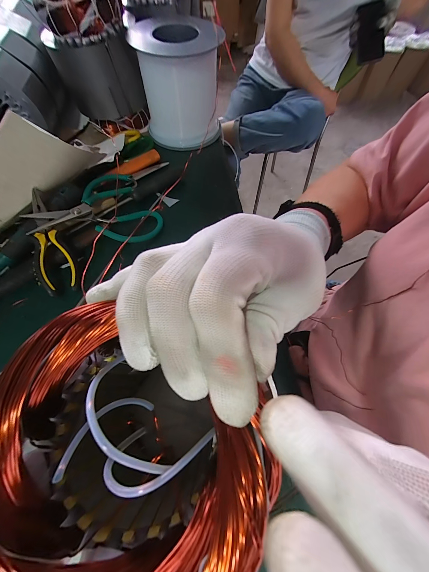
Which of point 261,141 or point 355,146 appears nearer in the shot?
point 261,141

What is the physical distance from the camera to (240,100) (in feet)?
3.122

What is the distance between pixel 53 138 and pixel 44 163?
4.0 cm

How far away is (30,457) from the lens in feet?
0.386

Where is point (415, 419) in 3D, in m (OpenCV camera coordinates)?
(0.153, 0.101, 0.170)

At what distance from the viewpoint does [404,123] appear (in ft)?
0.735

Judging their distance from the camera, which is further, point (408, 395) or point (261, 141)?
point (261, 141)

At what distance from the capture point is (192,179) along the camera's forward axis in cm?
40.5

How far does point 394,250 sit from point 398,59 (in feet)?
6.890

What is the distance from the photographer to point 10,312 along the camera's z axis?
315mm

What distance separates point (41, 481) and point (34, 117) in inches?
20.89

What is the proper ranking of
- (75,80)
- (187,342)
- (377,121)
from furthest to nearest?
(377,121) → (75,80) → (187,342)

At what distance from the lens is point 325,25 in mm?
742

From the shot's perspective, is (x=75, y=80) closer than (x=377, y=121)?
Yes

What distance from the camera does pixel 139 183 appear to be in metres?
0.405

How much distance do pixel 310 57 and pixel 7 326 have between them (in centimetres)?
123.7

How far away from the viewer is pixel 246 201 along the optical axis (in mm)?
1523

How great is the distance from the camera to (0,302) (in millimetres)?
315

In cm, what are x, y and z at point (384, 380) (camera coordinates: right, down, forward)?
(16.0, 8.9, 21.1)

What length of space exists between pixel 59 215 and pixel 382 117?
2.445 m

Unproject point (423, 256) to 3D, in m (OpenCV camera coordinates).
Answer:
(0.165, -0.023, 0.178)

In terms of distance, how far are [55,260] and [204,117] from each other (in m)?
0.370

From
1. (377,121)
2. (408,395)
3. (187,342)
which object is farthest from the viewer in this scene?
(377,121)
